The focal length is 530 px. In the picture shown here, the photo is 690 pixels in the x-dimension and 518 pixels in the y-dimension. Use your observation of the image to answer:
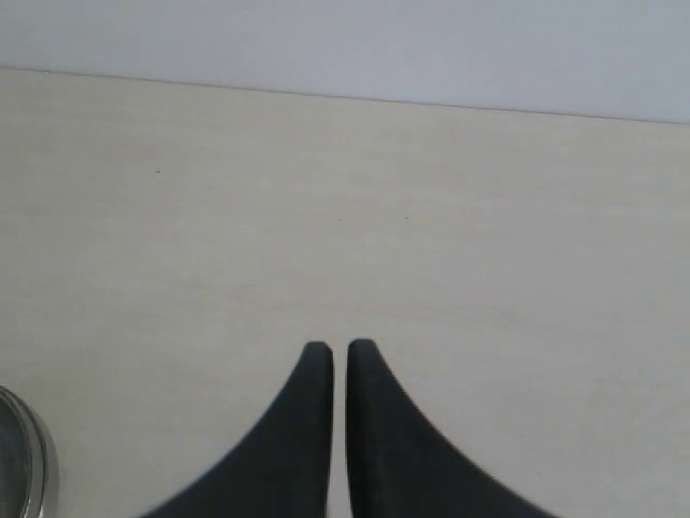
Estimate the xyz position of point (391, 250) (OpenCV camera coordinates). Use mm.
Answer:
(42, 10, 459)

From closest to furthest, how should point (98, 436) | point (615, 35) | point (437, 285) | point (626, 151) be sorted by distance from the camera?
point (98, 436) → point (437, 285) → point (615, 35) → point (626, 151)

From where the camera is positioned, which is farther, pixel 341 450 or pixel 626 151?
pixel 626 151

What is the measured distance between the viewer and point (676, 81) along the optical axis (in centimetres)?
52.8

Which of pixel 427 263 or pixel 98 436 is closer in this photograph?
pixel 98 436

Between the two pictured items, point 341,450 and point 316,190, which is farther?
point 316,190

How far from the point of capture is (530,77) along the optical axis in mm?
528

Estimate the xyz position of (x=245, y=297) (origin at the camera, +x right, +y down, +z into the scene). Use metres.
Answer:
(-0.079, 0.047, 0.425)

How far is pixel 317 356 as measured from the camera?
0.11m

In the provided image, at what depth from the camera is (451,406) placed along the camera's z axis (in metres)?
0.39

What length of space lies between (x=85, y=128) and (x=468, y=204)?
36.9 cm

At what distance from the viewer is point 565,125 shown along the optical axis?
56.0 cm

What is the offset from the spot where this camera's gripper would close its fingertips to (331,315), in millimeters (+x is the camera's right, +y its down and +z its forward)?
(-9, 29, 301)

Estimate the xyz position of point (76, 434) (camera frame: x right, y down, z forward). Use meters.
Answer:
(-0.180, 0.131, 0.360)

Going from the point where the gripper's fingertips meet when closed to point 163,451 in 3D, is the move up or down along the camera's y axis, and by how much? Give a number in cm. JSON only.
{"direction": "down", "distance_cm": 11.0}

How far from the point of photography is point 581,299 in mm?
445

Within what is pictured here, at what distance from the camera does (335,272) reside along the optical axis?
17.44 inches

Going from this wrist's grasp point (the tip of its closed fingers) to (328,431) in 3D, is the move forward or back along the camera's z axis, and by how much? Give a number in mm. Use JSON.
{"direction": "back", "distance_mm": 41}

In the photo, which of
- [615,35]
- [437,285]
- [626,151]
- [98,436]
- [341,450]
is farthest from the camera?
[626,151]

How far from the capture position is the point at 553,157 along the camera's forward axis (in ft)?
1.75

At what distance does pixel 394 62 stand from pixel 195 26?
18.8 cm

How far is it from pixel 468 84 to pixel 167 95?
30.5 centimetres

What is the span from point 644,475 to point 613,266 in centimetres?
17.1

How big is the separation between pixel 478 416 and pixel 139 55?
44.8 centimetres

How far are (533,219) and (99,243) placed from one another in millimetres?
378

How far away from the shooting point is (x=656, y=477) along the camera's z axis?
37.1 cm

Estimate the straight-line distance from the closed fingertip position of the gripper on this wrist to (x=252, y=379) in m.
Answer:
0.29
